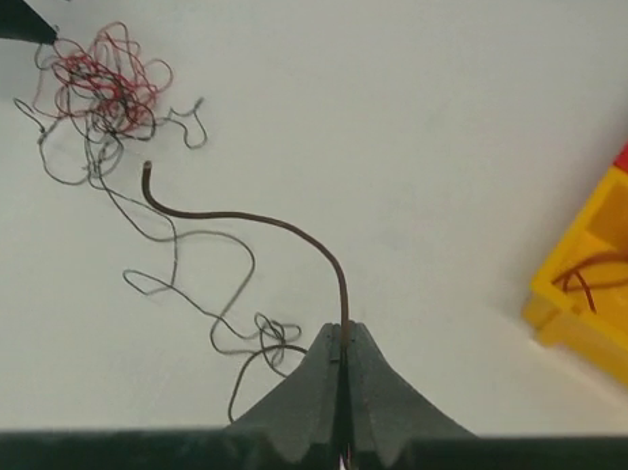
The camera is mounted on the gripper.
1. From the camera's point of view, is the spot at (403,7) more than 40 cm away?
yes
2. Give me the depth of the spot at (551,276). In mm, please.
348 mm
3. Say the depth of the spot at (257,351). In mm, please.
429 mm
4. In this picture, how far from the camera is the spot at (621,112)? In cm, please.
49.3 cm
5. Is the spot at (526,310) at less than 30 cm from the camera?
no
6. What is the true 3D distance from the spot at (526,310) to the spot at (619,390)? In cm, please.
9.1 cm
